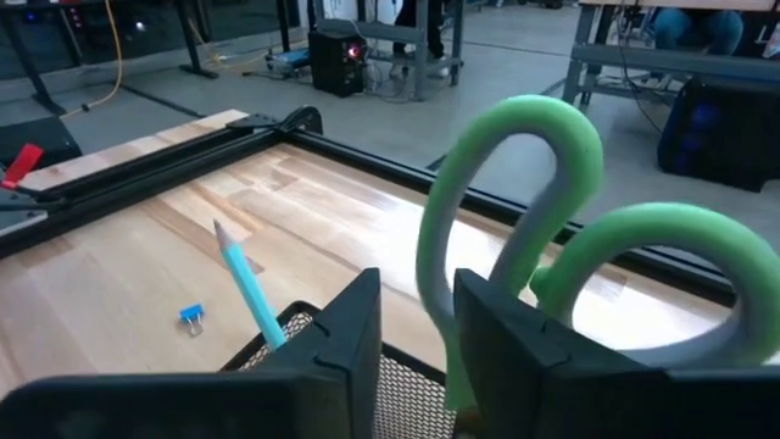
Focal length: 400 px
**Question:** For reaching the blue eraser near (188,315), does the scissors near (686,227) go up or down in the picture?
**Answer:** Down

**Question:** quick depth q: does the scissors near (686,227) need to go farther from the cam or closer to the cam to get to the blue eraser near (188,315)?
**Answer:** Farther

**Question:** Is the blue eraser near (188,315) on the right-hand or left-hand side of the scissors near (686,227) in this picture?
**Answer:** Left

